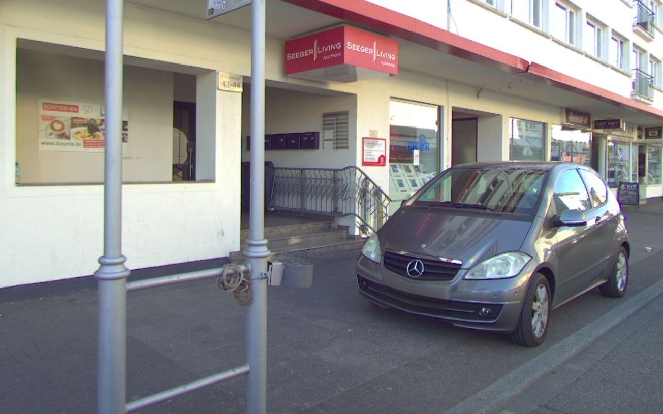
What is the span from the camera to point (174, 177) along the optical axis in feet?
28.0

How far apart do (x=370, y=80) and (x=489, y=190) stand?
10.8 feet

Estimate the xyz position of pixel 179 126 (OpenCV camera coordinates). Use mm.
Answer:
(-2687, -1365, 8654)

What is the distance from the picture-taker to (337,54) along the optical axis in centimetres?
675

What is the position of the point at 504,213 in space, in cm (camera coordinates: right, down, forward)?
(159, 5, 490)

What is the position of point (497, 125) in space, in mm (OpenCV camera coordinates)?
(4332, -2082, 13609)

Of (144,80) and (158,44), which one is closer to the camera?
(158,44)

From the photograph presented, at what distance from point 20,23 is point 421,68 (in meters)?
7.42

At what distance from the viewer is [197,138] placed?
708cm

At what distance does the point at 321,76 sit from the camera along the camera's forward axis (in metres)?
8.16

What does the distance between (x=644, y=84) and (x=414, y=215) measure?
79.1 ft

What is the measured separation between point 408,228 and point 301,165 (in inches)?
192

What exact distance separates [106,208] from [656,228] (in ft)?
44.2

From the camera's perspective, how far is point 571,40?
662 inches

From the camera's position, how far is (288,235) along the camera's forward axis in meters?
8.18

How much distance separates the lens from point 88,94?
738 centimetres

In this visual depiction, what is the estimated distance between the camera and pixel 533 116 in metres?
14.7

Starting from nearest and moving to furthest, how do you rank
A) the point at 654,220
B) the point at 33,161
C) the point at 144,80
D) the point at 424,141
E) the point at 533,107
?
the point at 33,161 → the point at 144,80 → the point at 424,141 → the point at 533,107 → the point at 654,220

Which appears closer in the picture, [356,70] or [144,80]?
[356,70]

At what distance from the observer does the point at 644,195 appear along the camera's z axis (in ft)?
81.4

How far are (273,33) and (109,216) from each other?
13.1 ft

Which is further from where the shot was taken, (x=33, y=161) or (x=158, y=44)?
(x=33, y=161)

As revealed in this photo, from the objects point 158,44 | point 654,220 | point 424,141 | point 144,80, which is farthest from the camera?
point 654,220
